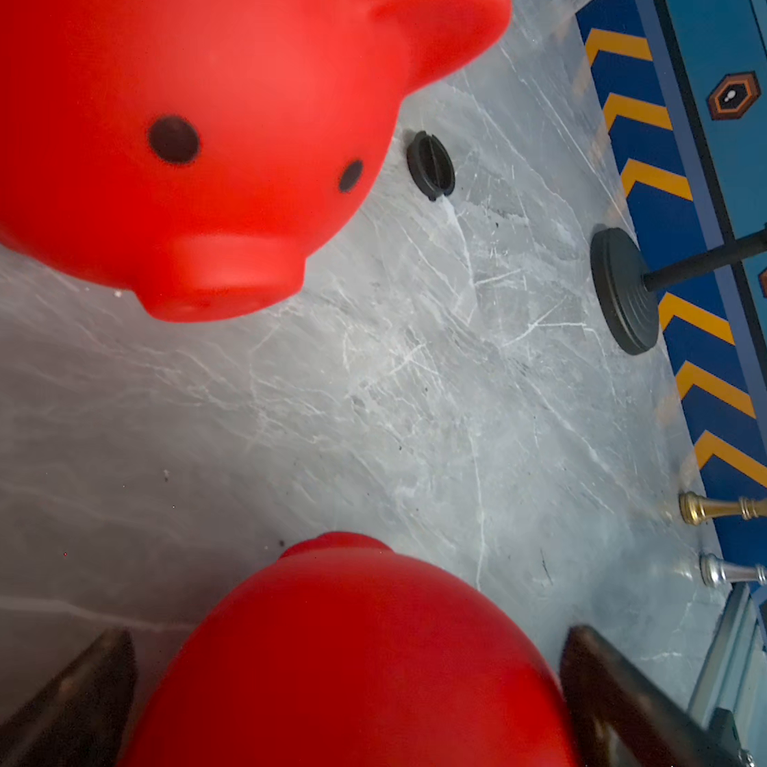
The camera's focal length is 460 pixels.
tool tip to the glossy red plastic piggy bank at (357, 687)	0.9 inches
